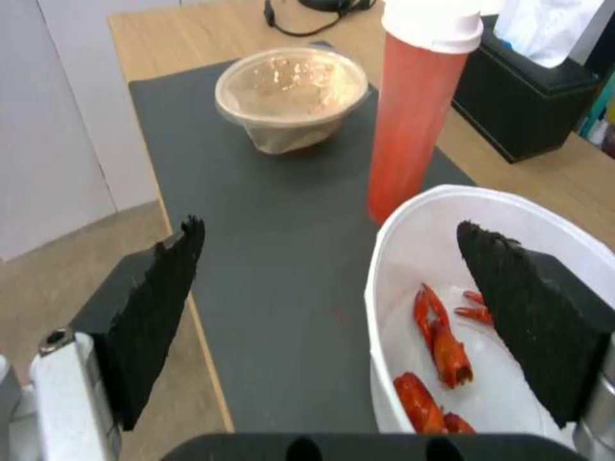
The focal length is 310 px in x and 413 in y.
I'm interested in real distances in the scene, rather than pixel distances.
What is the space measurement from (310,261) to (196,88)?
12.95 inches

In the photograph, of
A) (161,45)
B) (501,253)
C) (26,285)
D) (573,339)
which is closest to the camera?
(573,339)

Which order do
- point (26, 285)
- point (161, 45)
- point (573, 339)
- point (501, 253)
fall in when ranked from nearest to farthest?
point (573, 339) → point (501, 253) → point (161, 45) → point (26, 285)

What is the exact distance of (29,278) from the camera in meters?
1.160

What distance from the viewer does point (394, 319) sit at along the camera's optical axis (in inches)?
12.63

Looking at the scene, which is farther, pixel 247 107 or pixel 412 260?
pixel 247 107

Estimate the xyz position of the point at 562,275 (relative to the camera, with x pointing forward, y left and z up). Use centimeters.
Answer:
(8.8, -7.3, -1.0)

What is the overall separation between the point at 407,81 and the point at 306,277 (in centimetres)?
17.8

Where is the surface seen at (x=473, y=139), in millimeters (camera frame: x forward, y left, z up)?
(519, -277, 115)

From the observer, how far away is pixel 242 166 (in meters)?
0.430

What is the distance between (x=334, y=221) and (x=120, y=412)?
32.5cm

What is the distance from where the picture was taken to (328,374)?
0.937ft

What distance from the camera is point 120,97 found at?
3.775 feet

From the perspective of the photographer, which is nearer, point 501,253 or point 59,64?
point 501,253

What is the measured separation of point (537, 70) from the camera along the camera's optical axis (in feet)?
1.524

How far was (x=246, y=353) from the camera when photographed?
0.291 m

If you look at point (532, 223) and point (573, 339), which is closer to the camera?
point (573, 339)

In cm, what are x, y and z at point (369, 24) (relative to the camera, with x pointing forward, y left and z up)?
(75.2, -14.9, 37.8)

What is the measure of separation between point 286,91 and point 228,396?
34.4 centimetres

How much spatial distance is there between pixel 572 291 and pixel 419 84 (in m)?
0.223

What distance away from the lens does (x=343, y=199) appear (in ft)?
1.348

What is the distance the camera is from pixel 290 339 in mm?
301

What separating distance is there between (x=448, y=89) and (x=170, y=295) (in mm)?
276
